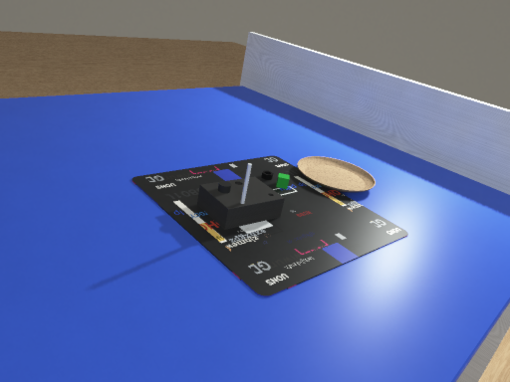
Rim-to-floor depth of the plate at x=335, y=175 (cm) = 1
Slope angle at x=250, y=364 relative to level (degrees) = 0
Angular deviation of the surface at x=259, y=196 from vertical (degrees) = 90
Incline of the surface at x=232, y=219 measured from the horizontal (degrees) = 90
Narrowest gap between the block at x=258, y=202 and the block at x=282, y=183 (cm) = 7
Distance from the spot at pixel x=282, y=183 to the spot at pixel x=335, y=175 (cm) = 15
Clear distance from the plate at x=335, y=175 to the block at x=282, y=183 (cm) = 4
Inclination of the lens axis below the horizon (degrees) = 26
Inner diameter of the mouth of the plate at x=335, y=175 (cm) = 15
